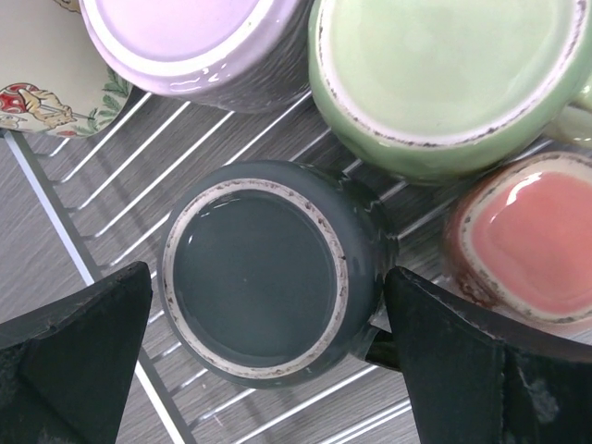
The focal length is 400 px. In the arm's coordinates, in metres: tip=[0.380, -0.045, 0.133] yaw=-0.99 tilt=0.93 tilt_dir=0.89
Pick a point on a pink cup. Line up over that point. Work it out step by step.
Pink cup: pixel (562, 240)
Going straight down, the gripper lands at: (266, 275)
Gap right in the picture ≈ 0.089 m
Gap up in the picture ≈ 0.014 m
Picture right, in the arm's axes = (cos(yaw), sin(yaw)) = (cos(-0.99), sin(-0.99)) = (0.549, -0.836)
Picture up, in the arm's axes = (-sin(yaw), cos(yaw)) = (0.836, 0.549)
Move = gap right · picture right + gap up · picture up = 0.089 · (0.549, -0.836) + 0.014 · (0.836, 0.549) = (0.061, -0.067) m
Target = tip + move = (0.380, -0.045) + (0.061, -0.067) = (0.441, -0.112) m
Length of the move = √(0.061² + (-0.067)²) = 0.091 m
Lined up before the move (within 0.02 m)? 0.091 ≥ 0.02, so no
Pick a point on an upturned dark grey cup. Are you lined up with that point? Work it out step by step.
Upturned dark grey cup: pixel (258, 268)
Going straight down, the gripper lands at: (266, 275)
Gap right in the picture ≈ 0.006 m
Gap up in the picture ≈ 0.005 m
Picture right, in the arm's axes = (cos(yaw), sin(yaw)) = (cos(-0.99), sin(-0.99)) = (0.549, -0.836)
Picture up, in the arm's axes = (-sin(yaw), cos(yaw)) = (0.836, 0.549)
Move = gap right · picture right + gap up · picture up = 0.006 · (0.549, -0.836) + 0.005 · (0.836, 0.549) = (0.007, -0.002) m
Target = tip + move = (0.380, -0.045) + (0.007, -0.002) = (0.387, -0.047) m
Length of the move = √(0.007² + (-0.002)²) = 0.007 m
Lined up (within 0.02 m)? 0.007 < 0.02, so yes
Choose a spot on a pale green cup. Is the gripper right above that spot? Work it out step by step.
Pale green cup: pixel (451, 74)
Going straight down, the gripper lands at: (266, 275)
Gap right in the picture ≈ 0.063 m
Gap up in the picture ≈ 0.061 m
Picture right, in the arm's axes = (cos(yaw), sin(yaw)) = (cos(-0.99), sin(-0.99)) = (0.549, -0.836)
Picture up, in the arm's axes = (-sin(yaw), cos(yaw)) = (0.836, 0.549)
Move = gap right · picture right + gap up · picture up = 0.063 · (0.549, -0.836) + 0.061 · (0.836, 0.549) = (0.086, -0.019) m
Target = tip + move = (0.380, -0.045) + (0.086, -0.019) = (0.466, -0.064) m
Length of the move = √(0.086² + (-0.019)²) = 0.088 m
Lined up (within 0.02 m)? 0.088 ≥ 0.02, so no
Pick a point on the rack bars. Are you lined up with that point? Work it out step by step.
Rack bars: pixel (126, 161)
Going straight down, the gripper lands at: (266, 275)
Gap right in the picture ≈ -0.167 m
Gap up in the picture ≈ 0.068 m
Picture right, in the arm's axes = (cos(yaw), sin(yaw)) = (cos(-0.99), sin(-0.99)) = (0.549, -0.836)
Picture up, in the arm's axes = (-sin(yaw), cos(yaw)) = (0.836, 0.549)
Move = gap right · picture right + gap up · picture up = -0.167 · (0.549, -0.836) + 0.068 · (0.836, 0.549) = (-0.035, 0.177) m
Target = tip + move = (0.380, -0.045) + (-0.035, 0.177) = (0.345, 0.132) m
Length of the move = √((-0.035)² + 0.177²) = 0.180 m
Lined up (within 0.02 m)? 0.180 ≥ 0.02, so no
